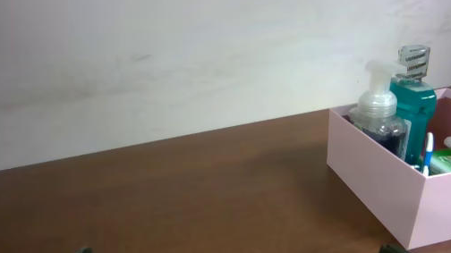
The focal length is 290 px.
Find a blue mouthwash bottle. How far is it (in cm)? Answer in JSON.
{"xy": [415, 95], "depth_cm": 33.5}
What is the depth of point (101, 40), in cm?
52.4
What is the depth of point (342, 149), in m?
0.400
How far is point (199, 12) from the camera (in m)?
0.539
